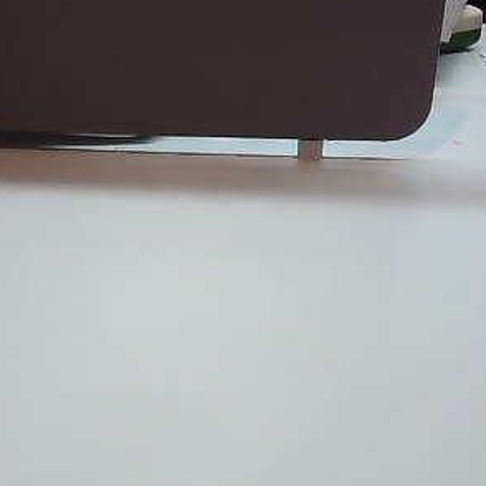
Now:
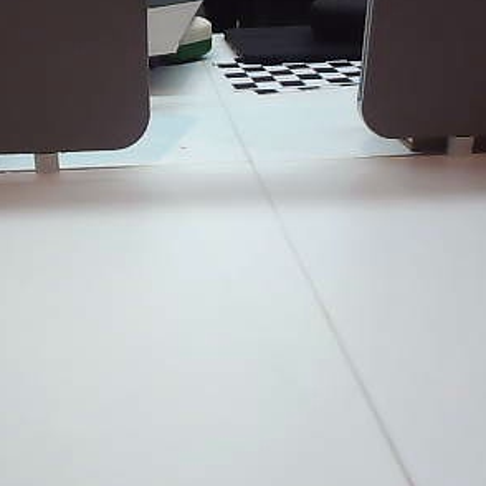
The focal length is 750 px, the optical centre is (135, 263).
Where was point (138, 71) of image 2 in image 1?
[428, 62]
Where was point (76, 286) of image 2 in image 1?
[357, 279]
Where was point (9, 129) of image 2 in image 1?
[279, 114]
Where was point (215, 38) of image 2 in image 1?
[484, 28]
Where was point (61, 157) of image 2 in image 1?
[327, 145]
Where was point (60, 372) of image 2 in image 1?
[351, 365]
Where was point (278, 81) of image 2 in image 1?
out of view
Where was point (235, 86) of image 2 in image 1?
out of view
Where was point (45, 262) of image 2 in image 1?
[320, 250]
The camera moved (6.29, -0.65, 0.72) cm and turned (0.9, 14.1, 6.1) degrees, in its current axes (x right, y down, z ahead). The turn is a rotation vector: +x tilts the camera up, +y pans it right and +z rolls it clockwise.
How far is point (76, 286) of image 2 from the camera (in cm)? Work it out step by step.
In image 1: (357, 279)
Lens distortion: small
Without the rotation = (357, 279) rotated by (-0.9, -14.1, -6.1) degrees = (168, 277)
Shift in x = 168 - 76 = 92 px
Pixels from centre = 168 - 135 = 33 px
Depth = (focal length * move right - pixels from centre * move ahead) / shift = (750 * 6.29 - 33 * 0.72) / 92 = (4717.5 - 23.76) / 92 = 4693.74 / 92 = 51.0 cm
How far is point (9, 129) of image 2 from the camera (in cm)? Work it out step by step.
In image 1: (279, 114)
Lens distortion: small
Without the rotation = (279, 114) rotated by (-0.9, -14.1, -6.1) degrees = (77, 124)
Shift in x = 77 - 9 = 68 px
Pixels from centre = 77 - 135 = -58 px
Depth = (focal length * move right - pixels from centre * move ahead) / shift = (750 * 6.29 - (-58) * 0.72) / 68 = (4717.5 - (-41.76)) / 68 = 4759.26 / 68 = 70.0 cm
